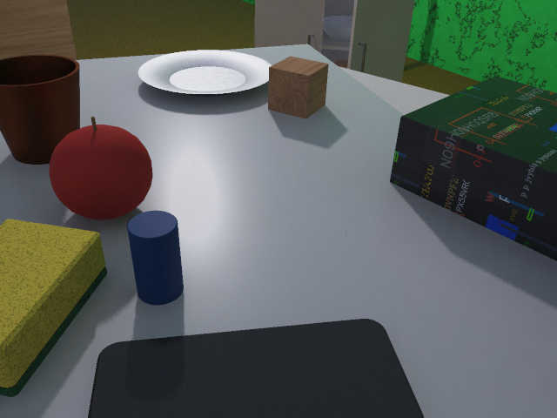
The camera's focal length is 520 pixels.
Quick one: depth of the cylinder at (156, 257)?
29.6 cm

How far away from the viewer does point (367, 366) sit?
27.2 cm

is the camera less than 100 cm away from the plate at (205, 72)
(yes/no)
yes

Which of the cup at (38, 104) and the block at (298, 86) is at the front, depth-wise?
the cup

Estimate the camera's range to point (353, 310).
31.8 cm

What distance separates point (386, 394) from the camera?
25.8 cm

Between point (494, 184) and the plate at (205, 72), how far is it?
41.1 cm

